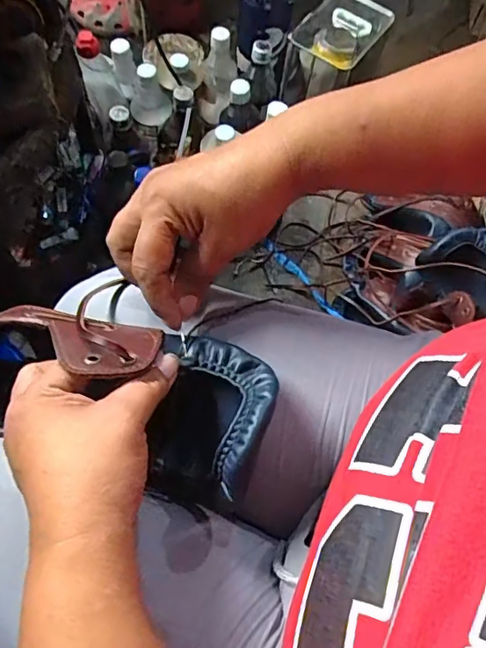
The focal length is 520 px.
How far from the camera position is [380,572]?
0.635ft

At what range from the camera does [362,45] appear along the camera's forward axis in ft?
2.521

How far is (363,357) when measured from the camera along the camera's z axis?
34.2 centimetres

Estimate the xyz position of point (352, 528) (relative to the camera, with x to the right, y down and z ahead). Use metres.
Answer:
(0.045, 0.084, 0.213)

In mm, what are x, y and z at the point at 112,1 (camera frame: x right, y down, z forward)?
(-258, -637, 1017)

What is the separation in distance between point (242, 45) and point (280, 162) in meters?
0.731

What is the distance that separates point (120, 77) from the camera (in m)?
0.806

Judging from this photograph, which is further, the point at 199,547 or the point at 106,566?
the point at 199,547

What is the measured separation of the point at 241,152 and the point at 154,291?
0.303 feet

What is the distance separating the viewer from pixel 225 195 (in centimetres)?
28.0

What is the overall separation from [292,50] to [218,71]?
0.147 m

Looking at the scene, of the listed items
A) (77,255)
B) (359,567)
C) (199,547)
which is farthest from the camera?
(77,255)

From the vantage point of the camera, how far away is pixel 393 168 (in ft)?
0.947

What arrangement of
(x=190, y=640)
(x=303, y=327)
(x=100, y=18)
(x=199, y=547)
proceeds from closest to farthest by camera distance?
(x=190, y=640)
(x=199, y=547)
(x=303, y=327)
(x=100, y=18)

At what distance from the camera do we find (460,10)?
1.100 metres

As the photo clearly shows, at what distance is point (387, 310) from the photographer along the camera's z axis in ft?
2.400

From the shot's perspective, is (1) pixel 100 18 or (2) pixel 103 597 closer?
(2) pixel 103 597

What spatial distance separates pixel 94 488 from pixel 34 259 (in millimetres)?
640

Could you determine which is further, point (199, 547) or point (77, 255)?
point (77, 255)

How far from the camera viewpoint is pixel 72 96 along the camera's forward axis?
0.654 m

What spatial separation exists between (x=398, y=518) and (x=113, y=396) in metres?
0.144

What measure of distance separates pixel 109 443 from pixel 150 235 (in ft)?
0.379

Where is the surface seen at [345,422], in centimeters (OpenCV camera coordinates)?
(6.4, 6.1, 32.1)
